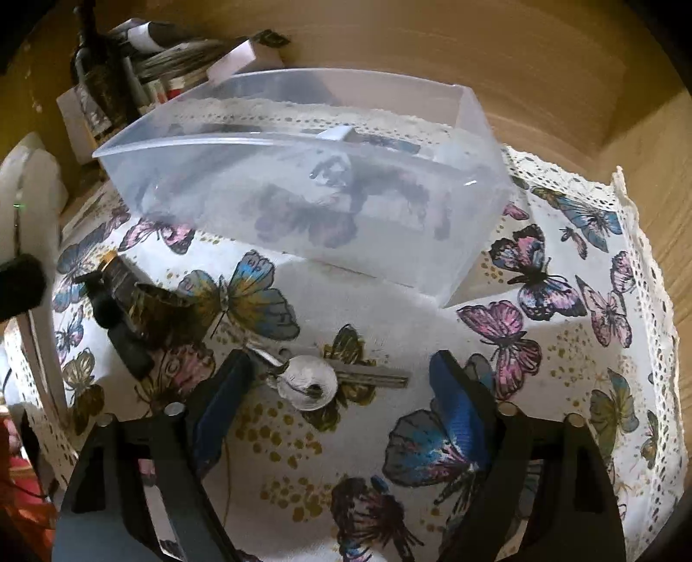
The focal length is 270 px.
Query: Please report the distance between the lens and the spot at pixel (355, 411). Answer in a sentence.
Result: The distance from the camera to the spot at pixel (355, 411) comes out to 10.3 centimeters.
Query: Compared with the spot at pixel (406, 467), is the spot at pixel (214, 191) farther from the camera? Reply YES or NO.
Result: YES
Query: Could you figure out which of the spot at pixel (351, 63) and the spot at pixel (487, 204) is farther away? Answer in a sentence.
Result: As for the spot at pixel (351, 63) and the spot at pixel (487, 204), the farther away is the spot at pixel (351, 63).
